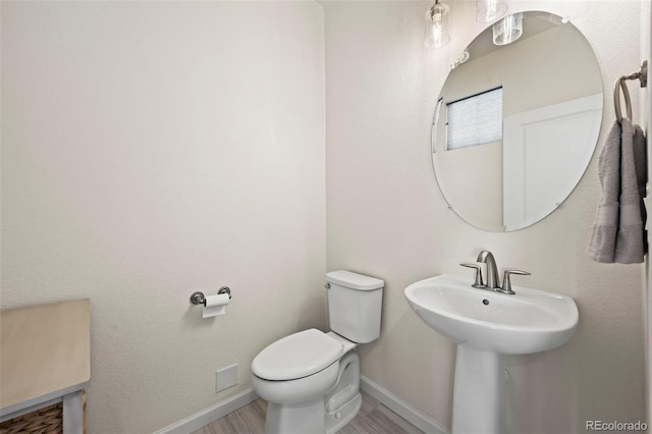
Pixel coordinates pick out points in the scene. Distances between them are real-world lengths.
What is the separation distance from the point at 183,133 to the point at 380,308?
1.43 meters

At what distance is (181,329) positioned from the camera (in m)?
1.39

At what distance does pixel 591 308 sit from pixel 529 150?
603 millimetres

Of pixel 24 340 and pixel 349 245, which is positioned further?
pixel 349 245

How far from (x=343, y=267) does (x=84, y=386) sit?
137 cm

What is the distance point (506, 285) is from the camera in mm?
1064

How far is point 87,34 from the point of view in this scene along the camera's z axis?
115 cm

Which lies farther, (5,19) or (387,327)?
(387,327)

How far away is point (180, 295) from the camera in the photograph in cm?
139

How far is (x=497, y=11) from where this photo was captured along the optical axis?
1.07 m

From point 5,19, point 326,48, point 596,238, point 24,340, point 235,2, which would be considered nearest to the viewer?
point 596,238

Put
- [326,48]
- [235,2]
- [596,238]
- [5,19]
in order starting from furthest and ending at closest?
[326,48], [235,2], [5,19], [596,238]

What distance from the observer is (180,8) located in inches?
53.7

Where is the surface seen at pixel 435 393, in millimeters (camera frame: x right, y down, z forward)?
(548, 885, 1355)

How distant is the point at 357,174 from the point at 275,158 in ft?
1.73

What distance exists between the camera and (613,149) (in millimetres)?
667

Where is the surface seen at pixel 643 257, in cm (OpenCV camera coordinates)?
(74, 9, 64)

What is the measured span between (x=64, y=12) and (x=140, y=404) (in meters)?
1.74

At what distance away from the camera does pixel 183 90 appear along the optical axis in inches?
54.3

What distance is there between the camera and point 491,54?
1.16 metres

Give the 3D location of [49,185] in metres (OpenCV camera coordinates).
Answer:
(-1.11, -0.12, 1.08)

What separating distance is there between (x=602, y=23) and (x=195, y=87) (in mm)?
1681

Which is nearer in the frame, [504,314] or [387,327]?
[504,314]
